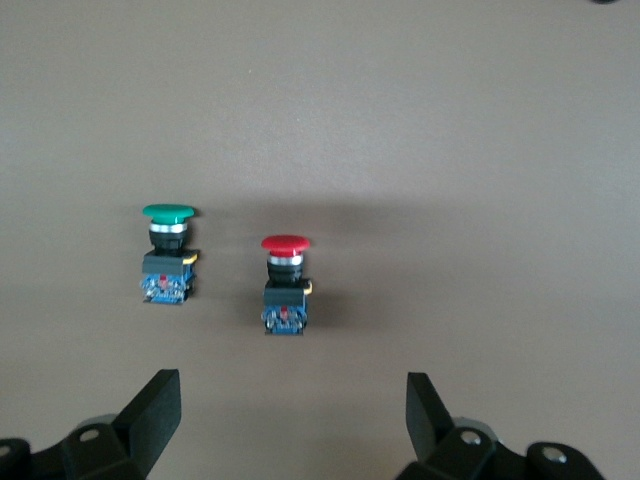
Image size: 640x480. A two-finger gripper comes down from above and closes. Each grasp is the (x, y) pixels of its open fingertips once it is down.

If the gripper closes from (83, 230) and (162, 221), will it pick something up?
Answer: No

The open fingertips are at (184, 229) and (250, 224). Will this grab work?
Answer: No

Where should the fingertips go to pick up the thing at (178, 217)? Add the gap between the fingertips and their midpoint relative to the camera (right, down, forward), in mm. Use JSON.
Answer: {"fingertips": [[141, 249], [210, 255]], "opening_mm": 58, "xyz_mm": [-123, 9, 323]}

